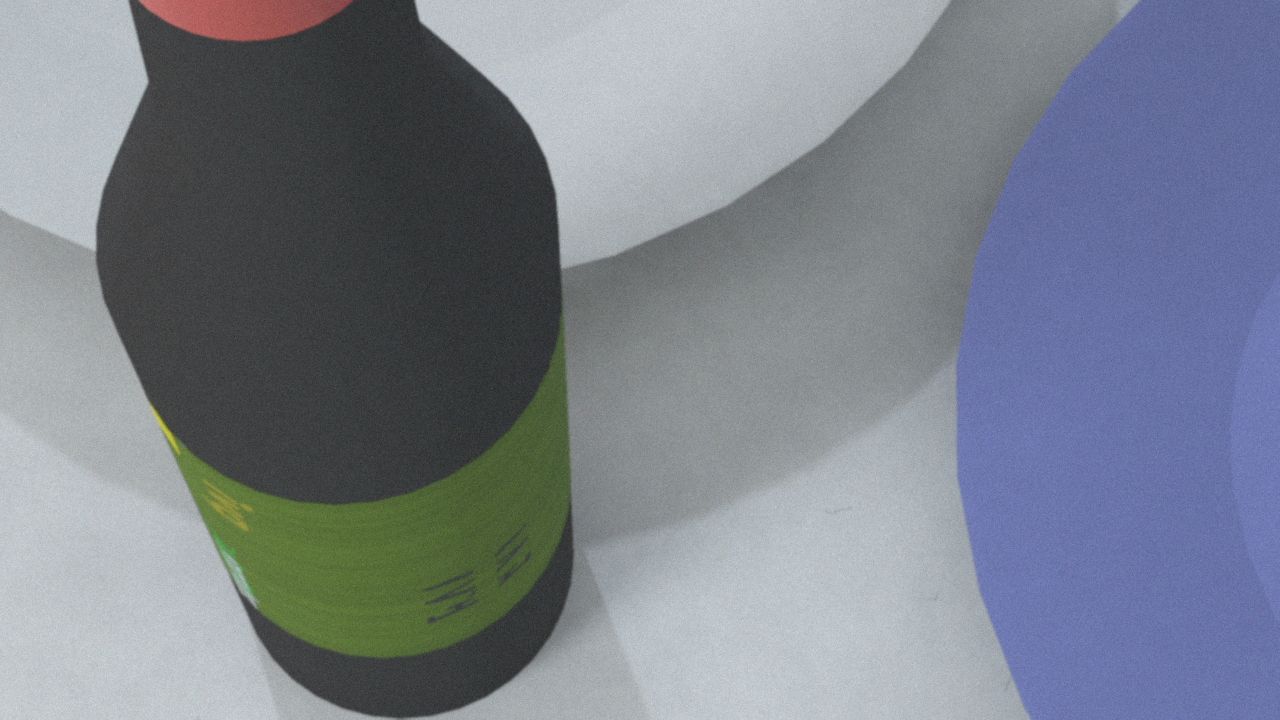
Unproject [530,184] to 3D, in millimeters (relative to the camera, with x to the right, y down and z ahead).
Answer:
(-14, -22, 326)

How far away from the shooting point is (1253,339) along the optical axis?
0.47m

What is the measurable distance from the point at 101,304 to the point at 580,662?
0.370 ft

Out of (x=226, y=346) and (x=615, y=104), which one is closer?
(x=226, y=346)

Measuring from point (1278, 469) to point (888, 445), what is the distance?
0.07 m

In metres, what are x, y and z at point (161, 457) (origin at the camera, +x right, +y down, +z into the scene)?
(-0.087, 0.018, 0.468)

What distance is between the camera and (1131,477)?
1.500 feet

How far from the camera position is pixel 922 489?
46.7 cm

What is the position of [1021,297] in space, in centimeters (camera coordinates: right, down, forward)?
(6.9, -1.1, 46.4)

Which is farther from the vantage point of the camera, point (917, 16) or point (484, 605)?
point (917, 16)

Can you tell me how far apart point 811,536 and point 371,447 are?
0.505 ft

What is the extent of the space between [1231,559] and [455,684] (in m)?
0.14

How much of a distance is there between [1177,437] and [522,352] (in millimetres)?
174

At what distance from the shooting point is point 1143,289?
18.53 inches

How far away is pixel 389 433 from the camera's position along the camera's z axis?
323 mm

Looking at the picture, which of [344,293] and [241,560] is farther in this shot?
[241,560]

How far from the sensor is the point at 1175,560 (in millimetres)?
453

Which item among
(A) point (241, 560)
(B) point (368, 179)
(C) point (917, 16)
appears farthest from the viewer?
(C) point (917, 16)

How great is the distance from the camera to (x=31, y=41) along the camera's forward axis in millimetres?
488

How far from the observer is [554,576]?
0.43 m

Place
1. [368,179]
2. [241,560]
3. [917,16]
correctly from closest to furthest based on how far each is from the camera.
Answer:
[368,179] → [241,560] → [917,16]

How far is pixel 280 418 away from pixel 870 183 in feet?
0.65

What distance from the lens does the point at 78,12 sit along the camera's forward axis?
49.4 cm
